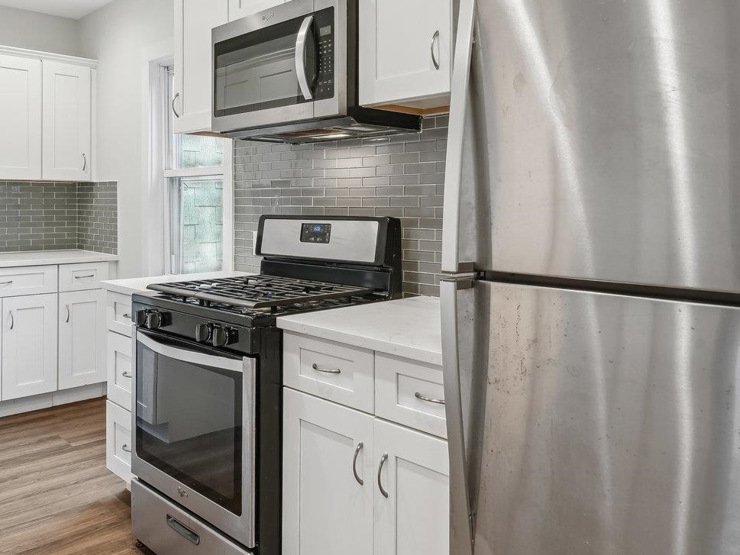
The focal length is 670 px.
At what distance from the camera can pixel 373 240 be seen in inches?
97.1

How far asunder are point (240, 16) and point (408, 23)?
0.96m

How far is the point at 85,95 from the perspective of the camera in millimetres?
4531

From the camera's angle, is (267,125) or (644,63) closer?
(644,63)

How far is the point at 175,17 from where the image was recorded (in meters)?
3.00

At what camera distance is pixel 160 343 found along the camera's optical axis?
2.42 m

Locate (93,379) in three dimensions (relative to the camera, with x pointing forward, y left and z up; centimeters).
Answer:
(446, 182, -66)

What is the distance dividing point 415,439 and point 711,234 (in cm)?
92

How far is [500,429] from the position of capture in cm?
124

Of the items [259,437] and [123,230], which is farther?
[123,230]

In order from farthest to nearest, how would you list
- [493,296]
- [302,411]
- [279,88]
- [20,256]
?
1. [20,256]
2. [279,88]
3. [302,411]
4. [493,296]

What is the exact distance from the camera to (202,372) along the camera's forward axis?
7.25 feet

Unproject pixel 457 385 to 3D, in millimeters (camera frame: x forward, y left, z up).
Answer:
(1271, -162, -197)

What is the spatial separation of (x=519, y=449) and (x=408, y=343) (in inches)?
19.4

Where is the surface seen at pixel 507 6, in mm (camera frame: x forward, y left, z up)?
(1164, -246, 487)

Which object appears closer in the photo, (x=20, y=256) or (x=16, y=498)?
(x=16, y=498)

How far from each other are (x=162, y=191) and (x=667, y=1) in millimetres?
3624

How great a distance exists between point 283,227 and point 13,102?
2543 millimetres

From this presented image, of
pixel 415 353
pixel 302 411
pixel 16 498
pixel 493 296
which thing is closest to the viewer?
pixel 493 296

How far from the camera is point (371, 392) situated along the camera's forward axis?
70.1 inches

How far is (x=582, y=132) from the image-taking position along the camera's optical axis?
108 cm

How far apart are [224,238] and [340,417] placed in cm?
173

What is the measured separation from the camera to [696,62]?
95 centimetres
